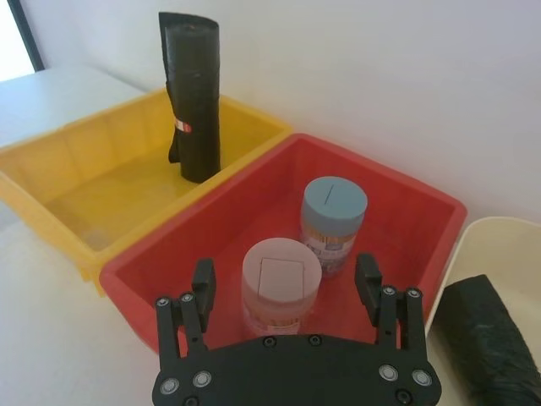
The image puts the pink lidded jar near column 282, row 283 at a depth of 19 centimeters.
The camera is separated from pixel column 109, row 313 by 26 centimeters.
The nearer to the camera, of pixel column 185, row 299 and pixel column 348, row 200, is pixel column 185, row 299.
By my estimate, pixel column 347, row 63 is 32 centimeters from the camera.
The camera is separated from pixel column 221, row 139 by 41 centimeters.
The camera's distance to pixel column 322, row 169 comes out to 34 centimeters.
